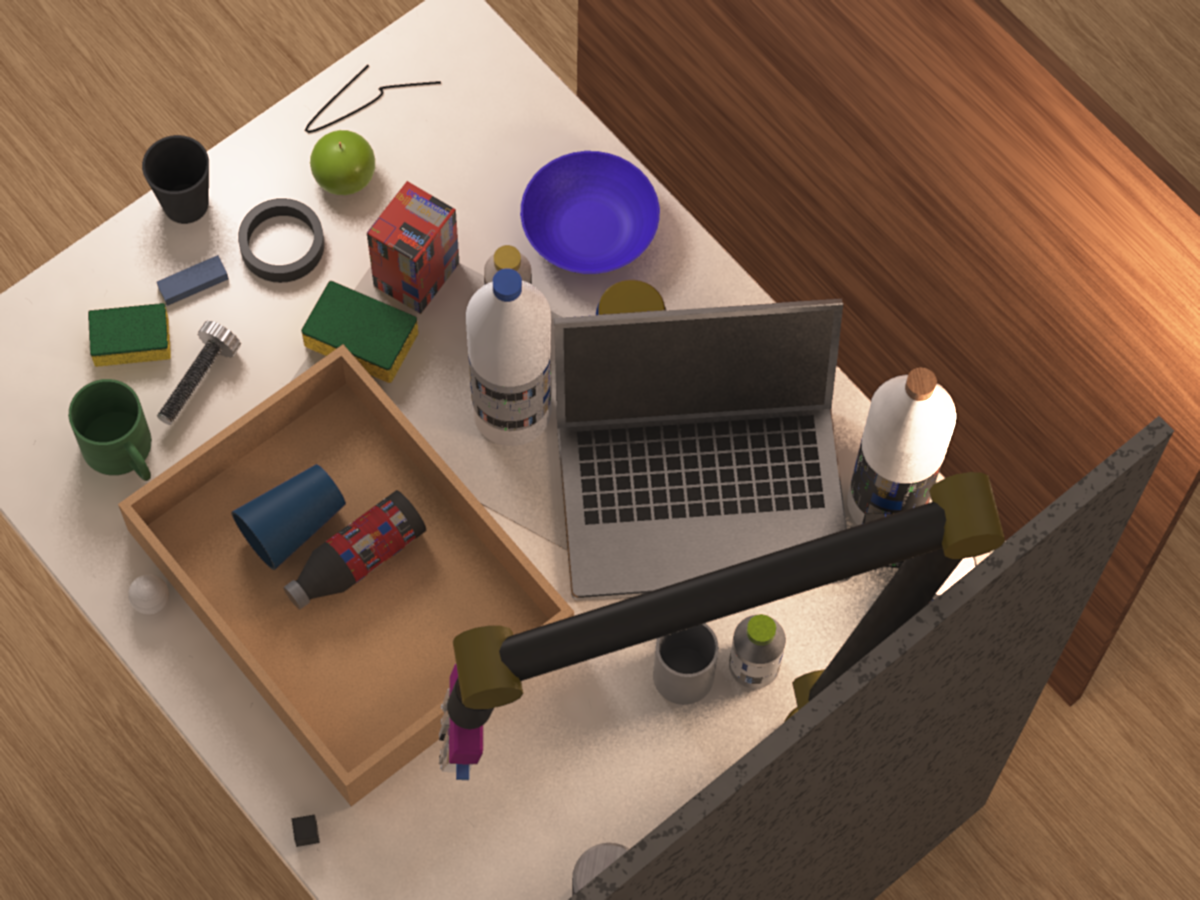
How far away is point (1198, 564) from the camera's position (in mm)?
3786

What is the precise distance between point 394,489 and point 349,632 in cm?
17.2

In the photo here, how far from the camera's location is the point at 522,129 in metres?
3.187

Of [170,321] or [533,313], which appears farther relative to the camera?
[170,321]

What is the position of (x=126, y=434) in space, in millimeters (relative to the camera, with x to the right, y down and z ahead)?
(-508, -17, 2933)

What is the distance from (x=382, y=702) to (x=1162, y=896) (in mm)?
1237

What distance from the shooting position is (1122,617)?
11.156ft

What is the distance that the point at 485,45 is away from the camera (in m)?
3.232

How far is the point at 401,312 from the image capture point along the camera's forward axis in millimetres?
3044

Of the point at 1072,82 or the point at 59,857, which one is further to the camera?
the point at 59,857

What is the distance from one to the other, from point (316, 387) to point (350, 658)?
30.6 centimetres

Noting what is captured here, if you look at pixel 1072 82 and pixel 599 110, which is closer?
pixel 1072 82

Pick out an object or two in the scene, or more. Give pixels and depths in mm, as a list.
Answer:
- cup [179, 177]: 3135 mm
- bottle [901, 445]: 2771 mm

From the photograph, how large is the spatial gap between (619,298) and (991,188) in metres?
0.417

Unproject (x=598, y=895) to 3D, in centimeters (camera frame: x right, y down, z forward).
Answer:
(-0.1, 38.1, 234.1)

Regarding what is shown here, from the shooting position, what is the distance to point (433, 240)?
2985 mm

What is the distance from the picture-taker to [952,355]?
3.295 metres

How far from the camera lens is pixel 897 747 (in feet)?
9.178
